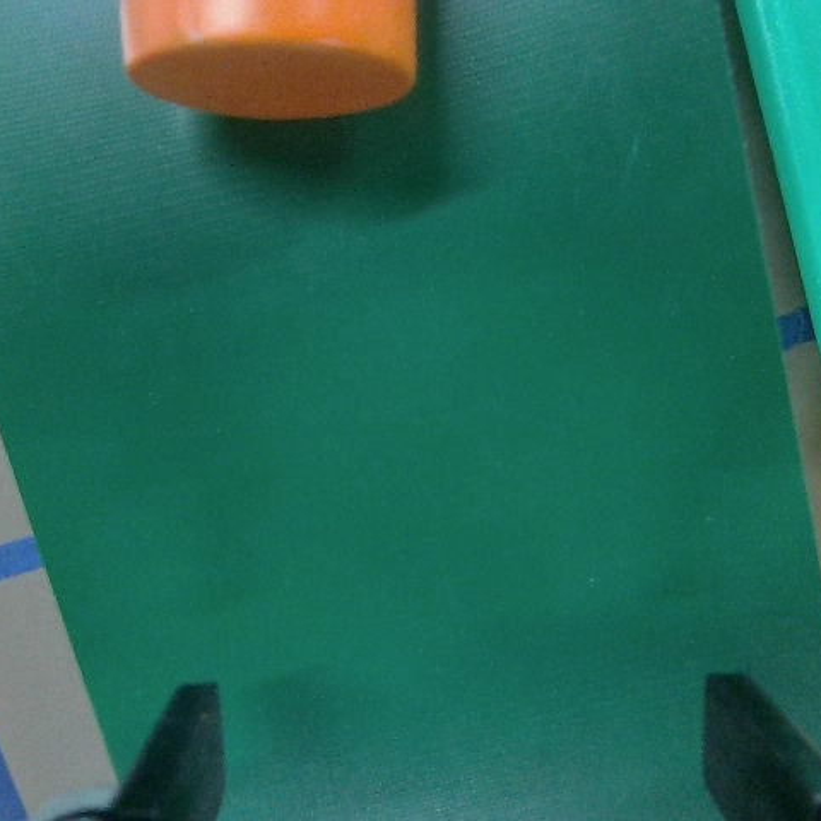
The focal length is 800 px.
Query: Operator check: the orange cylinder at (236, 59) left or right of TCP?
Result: Left.
